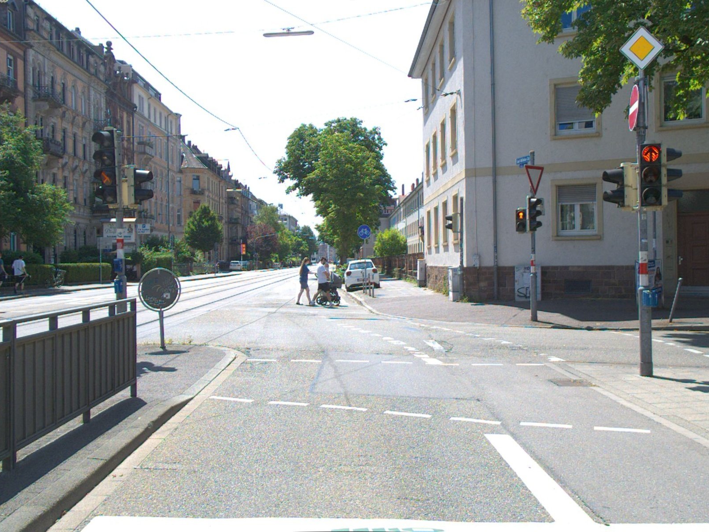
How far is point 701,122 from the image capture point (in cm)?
2085

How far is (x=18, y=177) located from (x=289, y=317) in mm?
23861

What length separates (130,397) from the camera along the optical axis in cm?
766

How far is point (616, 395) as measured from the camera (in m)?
8.55

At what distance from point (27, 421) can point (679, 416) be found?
6.06 m

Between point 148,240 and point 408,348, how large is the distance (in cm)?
6134

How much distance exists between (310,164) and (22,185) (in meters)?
27.9

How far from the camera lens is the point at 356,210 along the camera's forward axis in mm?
50825

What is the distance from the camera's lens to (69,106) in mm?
57651

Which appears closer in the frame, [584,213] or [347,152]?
[584,213]

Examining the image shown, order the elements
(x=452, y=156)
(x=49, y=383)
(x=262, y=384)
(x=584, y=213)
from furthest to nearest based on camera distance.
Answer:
(x=452, y=156) > (x=584, y=213) > (x=262, y=384) > (x=49, y=383)

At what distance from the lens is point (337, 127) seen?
2463 inches

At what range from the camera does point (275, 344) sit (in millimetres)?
13077

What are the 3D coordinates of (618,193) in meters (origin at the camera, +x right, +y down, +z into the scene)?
(3.60, -0.93, 9.77)

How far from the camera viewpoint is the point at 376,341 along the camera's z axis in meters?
13.6

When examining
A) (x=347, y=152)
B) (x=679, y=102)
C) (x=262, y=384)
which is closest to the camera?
(x=262, y=384)

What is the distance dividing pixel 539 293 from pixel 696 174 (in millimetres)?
5540

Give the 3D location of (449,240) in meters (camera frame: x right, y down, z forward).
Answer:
(3.59, -0.94, 27.16)

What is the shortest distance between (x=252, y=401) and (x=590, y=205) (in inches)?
677

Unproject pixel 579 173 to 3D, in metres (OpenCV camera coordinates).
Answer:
(6.95, -2.73, 22.14)

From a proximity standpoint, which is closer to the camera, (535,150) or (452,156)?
(535,150)

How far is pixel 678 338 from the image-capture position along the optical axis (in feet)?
44.2

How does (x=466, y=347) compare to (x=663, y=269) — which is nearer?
(x=466, y=347)
